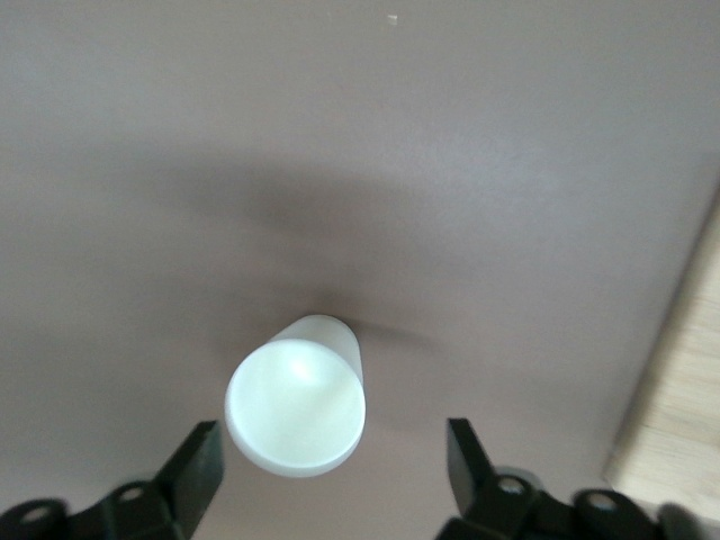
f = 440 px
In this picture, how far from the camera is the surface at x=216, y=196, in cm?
Roughly 29.3 centimeters.
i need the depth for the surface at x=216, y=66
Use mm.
Its depth is about 277 millimeters.
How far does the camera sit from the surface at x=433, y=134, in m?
0.275 meters or so.
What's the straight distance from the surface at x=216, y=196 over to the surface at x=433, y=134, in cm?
I'd say 14.9 centimeters.
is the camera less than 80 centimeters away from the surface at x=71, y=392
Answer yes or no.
Yes.
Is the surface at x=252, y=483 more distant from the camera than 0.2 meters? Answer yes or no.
Yes.
